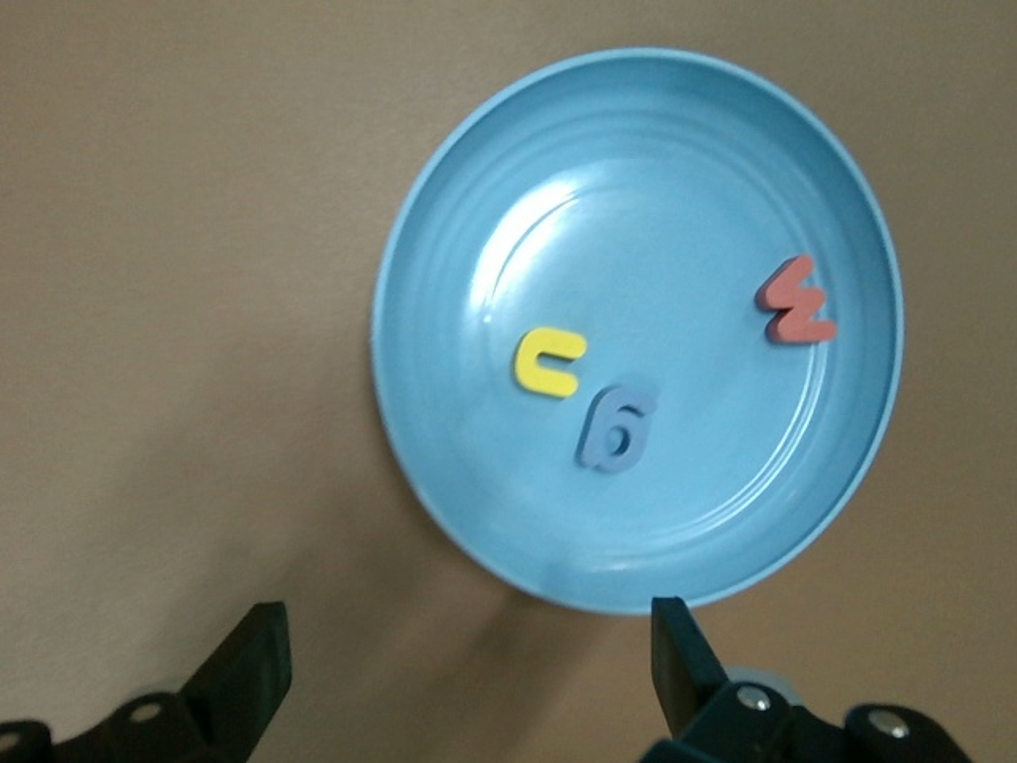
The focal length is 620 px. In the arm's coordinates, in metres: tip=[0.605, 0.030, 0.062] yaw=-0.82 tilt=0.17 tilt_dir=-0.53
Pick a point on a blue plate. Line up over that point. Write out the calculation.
Blue plate: at (636, 326)
Spot straight below the gripper: (457, 554)
Offset right in the picture ~ 0.071 m
Offset up in the picture ~ 0.076 m
Picture right, in the arm's axes = (cos(yaw), sin(yaw)) = (cos(-0.82), sin(-0.82)) = (0.682, -0.731)
Picture up, in the arm's axes = (-sin(yaw), cos(yaw)) = (0.731, 0.682)
Move = offset right * picture right + offset up * picture up = 0.071 * (0.682, -0.731) + 0.076 * (0.731, 0.682) = (0.104, 0.000) m
Target = tip + move = (0.605, 0.030) + (0.104, 0.000) = (0.709, 0.030) m
Length of the move = sqrt(0.104**2 + 0.000**2) = 0.104 m
Lined up before moving (within 0.02 m)? 0.104 >= 0.02, so no
